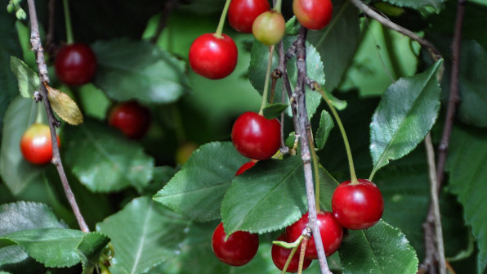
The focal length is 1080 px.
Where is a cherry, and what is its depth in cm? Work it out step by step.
Location: (324, 230)
Edges: (285, 231), (342, 235)
Size in the image = sqrt((342 - 285)^2 + (235 - 231)^2) = 57 px
Real size ≈ 1.9 cm
Depth = focal length * real size / size in the image = 1080 * 1.9 / 57 = 36.0 cm
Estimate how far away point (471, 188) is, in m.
0.470
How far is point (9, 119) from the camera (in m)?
0.472
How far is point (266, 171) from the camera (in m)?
0.378
